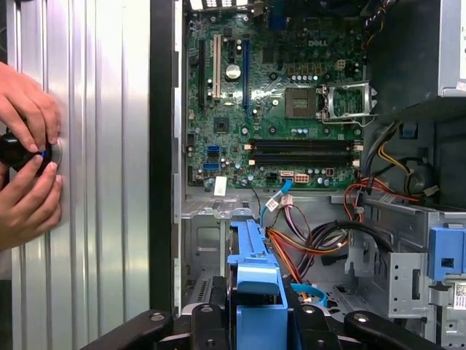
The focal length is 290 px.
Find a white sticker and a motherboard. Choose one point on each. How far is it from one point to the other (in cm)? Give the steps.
White sticker: pixel (220, 180), depth ~ 35.0 cm
Motherboard: pixel (256, 133), depth ~ 40.3 cm
Difference across the image ~ 8.1 cm
Depth difference = 40.3 - 35.0 = 5.3 cm
Straight-line distance = sqrt(difference across the image**2 + depth difference**2) = sqrt(8.1**2 + 5.3**2) = 9.7 cm
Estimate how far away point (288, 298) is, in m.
0.12
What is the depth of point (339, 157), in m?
0.40
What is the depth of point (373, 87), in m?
0.38
